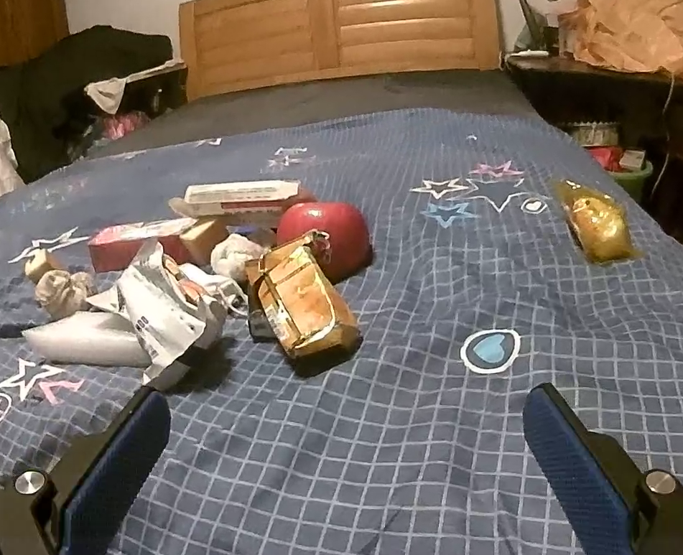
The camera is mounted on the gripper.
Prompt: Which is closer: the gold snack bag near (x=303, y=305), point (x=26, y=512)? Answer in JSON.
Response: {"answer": "point (x=26, y=512)"}

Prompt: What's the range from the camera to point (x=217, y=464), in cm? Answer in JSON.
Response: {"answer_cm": 21.1}

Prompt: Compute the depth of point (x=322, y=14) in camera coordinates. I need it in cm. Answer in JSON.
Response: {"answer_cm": 174.2}

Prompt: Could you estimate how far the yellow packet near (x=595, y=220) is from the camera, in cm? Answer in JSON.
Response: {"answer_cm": 33.1}

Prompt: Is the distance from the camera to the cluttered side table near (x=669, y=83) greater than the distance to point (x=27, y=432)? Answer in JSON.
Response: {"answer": true}

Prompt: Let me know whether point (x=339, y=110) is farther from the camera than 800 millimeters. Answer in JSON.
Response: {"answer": true}

